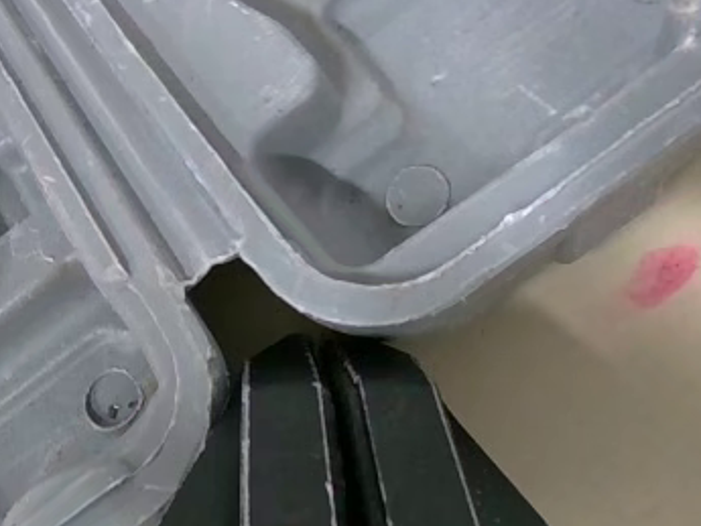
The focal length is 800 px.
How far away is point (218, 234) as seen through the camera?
0.087 m

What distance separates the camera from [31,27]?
0.109m

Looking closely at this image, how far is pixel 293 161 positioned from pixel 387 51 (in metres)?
0.024

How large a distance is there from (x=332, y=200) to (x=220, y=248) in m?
0.018

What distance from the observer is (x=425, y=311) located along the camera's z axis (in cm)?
7.6

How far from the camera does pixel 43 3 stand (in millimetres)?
109

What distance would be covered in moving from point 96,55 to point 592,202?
0.064 metres

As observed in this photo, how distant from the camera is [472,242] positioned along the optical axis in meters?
0.081

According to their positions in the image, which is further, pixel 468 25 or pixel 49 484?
pixel 468 25

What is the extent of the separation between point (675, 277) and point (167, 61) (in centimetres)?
6.6

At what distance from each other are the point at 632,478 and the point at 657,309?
0.063 feet

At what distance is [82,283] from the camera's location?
4.08 inches

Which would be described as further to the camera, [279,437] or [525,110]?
[525,110]

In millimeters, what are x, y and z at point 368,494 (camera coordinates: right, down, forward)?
(1, 20, 69)

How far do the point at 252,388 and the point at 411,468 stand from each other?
2.1 cm

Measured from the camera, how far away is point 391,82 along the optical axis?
0.357 feet

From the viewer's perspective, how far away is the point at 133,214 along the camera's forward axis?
9.1 centimetres

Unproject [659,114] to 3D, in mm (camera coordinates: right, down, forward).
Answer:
(30, -14, 83)

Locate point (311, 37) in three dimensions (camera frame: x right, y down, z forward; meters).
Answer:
(-0.006, -0.031, 0.110)

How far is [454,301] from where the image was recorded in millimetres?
77
